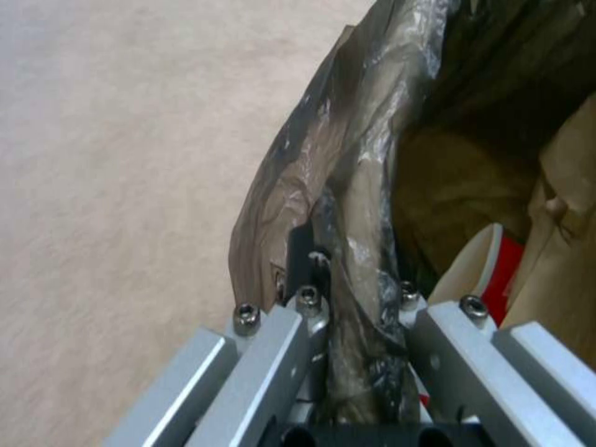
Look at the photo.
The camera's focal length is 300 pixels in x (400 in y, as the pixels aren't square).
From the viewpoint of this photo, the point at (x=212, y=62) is 650 mm away.
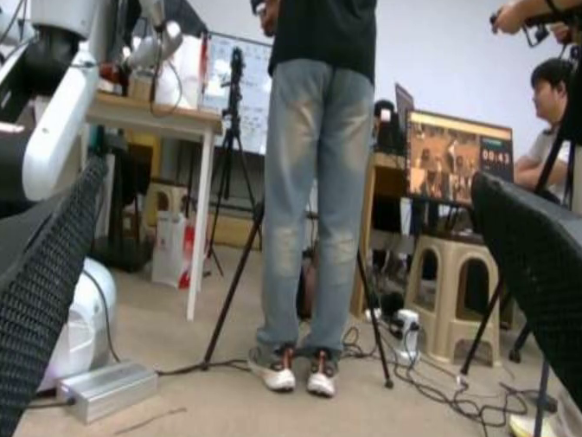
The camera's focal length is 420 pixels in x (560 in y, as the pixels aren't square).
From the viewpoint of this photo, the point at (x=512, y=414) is 1457 mm away.
